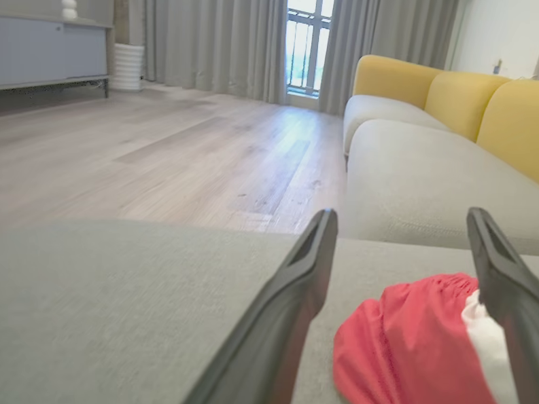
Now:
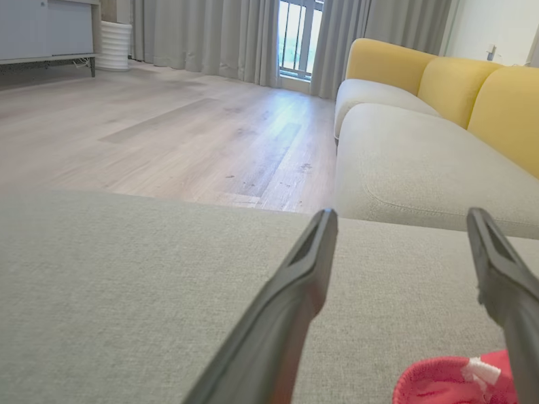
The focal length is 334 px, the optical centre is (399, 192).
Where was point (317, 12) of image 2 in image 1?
[324, 30]
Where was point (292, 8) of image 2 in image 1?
[300, 27]
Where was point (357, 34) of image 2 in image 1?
[364, 50]
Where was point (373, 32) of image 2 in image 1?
[379, 48]
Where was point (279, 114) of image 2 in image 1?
[288, 131]
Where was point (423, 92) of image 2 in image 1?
[431, 106]
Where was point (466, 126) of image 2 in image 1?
[475, 140]
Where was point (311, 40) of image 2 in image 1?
[318, 57]
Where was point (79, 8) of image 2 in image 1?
[93, 32]
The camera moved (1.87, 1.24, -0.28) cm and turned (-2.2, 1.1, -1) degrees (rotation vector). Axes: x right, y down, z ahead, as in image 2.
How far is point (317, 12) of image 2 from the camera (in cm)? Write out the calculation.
Match in image 1: (324, 30)
Lens distortion: small
With the camera's turn undone = (324, 30) rotated by (2.2, -1.1, 1) degrees = (319, 12)
Parallax in x = 319 - 317 = 2 px, too small to triangulate
Depth: about 340.2 cm
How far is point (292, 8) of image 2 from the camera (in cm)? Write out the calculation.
Match in image 1: (300, 27)
Lens distortion: small
With the camera's turn undone = (300, 27) rotated by (2.2, -1.1, 1) degrees = (294, 8)
Parallax in x = 294 - 292 = 2 px, too small to triangulate
Depth: about 335.7 cm
